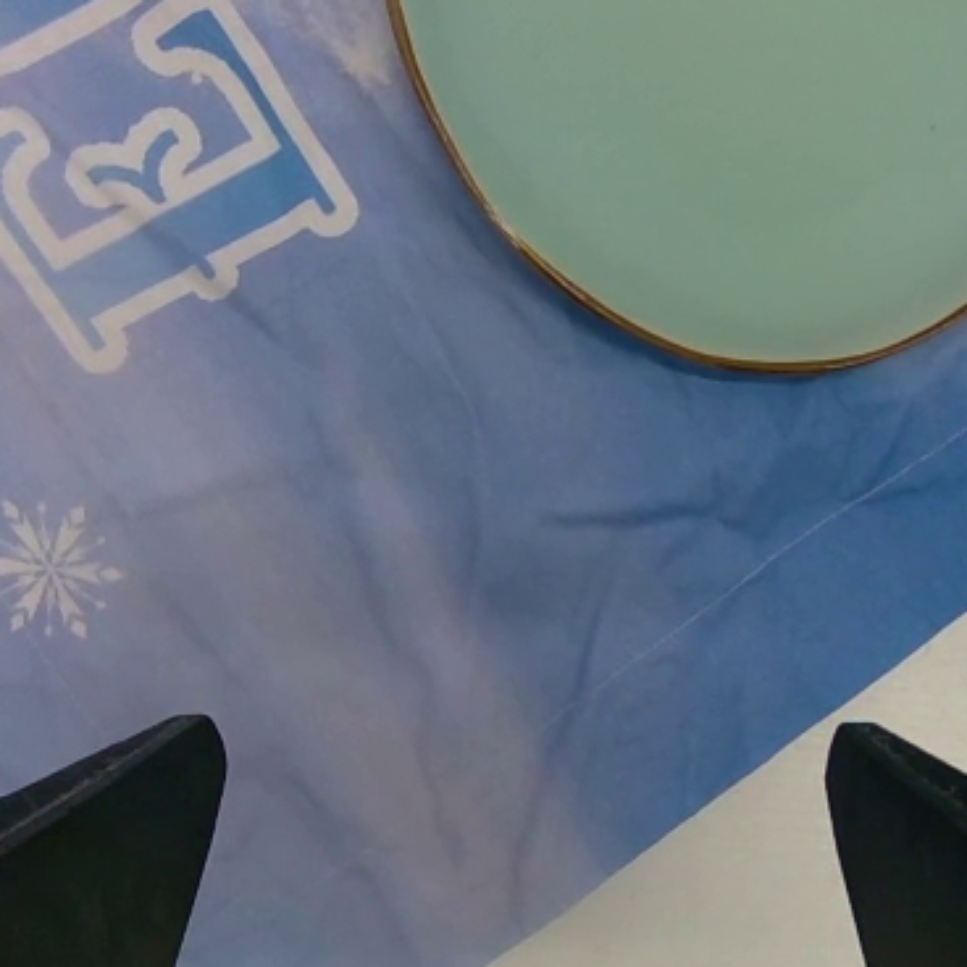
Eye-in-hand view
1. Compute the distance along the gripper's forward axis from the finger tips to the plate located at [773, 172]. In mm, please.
182 millimetres more.
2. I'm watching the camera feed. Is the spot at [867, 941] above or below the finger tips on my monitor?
The spot at [867, 941] appears below the finger tips in the picture.
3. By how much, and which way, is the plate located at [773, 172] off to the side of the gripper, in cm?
Looks like 6.0 centimetres right.
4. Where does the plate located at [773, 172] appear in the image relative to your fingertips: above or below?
In the image, the plate located at [773, 172] is above the fingertips.
